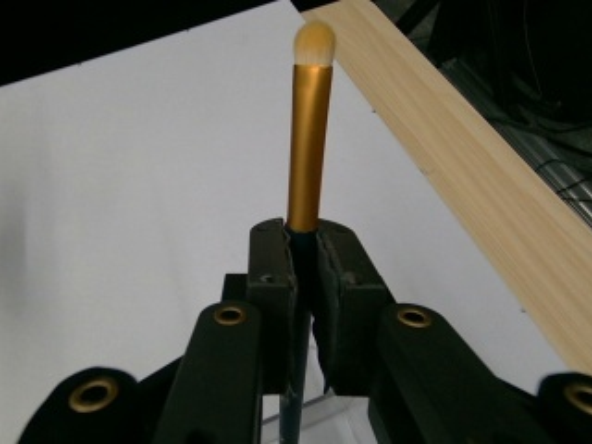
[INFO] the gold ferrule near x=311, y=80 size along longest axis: 0.04 m
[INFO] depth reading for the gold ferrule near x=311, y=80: 0.08 m
